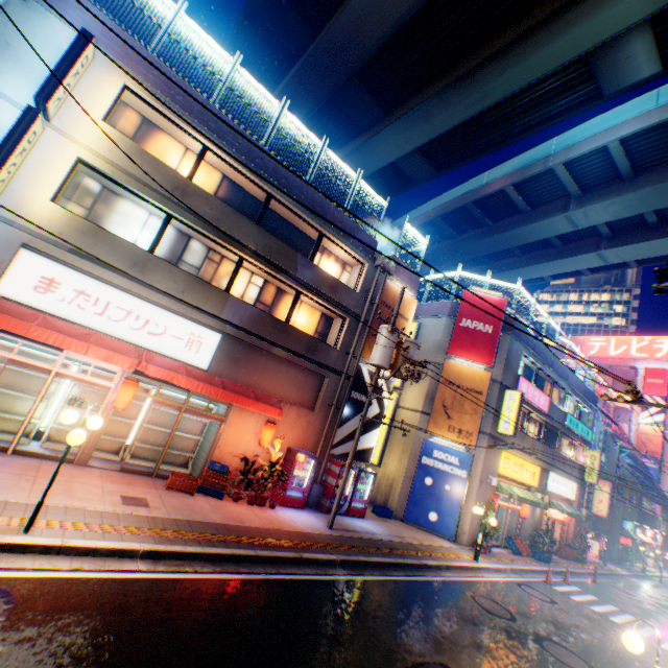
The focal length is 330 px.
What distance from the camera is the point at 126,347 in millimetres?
10305

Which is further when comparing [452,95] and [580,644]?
[452,95]

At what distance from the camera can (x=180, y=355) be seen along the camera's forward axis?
1170 centimetres

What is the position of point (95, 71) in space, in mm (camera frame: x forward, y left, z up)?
(10094, 7208, 7933)

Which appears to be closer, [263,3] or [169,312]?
[169,312]

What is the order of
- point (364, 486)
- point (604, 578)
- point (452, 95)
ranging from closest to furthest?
point (364, 486), point (452, 95), point (604, 578)

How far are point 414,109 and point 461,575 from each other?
84.8 ft

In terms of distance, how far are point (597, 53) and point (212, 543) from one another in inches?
1077

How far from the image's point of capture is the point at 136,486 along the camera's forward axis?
9820mm

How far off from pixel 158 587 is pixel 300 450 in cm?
789

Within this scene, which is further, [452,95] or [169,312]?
[452,95]

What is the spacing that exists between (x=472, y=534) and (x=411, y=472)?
13.9ft

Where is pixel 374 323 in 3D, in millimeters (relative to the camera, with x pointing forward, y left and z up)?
(16625, -2000, 546)

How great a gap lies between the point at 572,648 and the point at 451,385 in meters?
11.2

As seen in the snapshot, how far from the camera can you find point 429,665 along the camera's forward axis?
6.68m

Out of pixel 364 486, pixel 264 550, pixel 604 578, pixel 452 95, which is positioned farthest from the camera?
pixel 604 578

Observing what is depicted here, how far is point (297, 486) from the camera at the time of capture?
43.4ft

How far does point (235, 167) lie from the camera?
1284cm

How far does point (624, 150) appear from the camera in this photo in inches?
816

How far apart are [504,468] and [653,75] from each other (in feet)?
74.2

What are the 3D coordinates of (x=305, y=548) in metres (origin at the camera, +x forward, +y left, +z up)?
(9.67, 0.83, -6.21)

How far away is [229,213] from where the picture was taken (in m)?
12.5

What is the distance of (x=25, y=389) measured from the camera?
10.6 m
